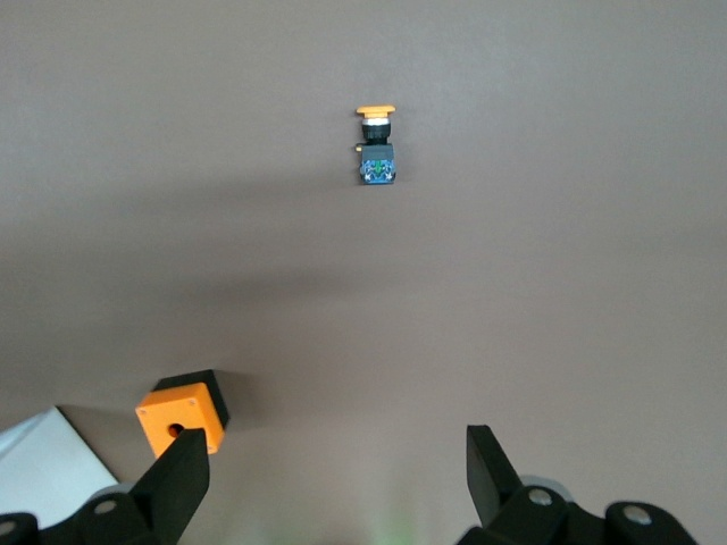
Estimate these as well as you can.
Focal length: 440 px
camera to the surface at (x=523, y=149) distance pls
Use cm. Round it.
That's 47cm.
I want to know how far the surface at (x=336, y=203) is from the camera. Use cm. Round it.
48cm, roughly.
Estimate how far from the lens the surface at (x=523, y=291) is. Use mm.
Estimated at 519mm.
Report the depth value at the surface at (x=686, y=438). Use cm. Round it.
Its depth is about 59cm.
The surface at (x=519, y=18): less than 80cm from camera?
yep
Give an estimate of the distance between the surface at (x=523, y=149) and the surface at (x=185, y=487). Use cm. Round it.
I'd say 45cm.
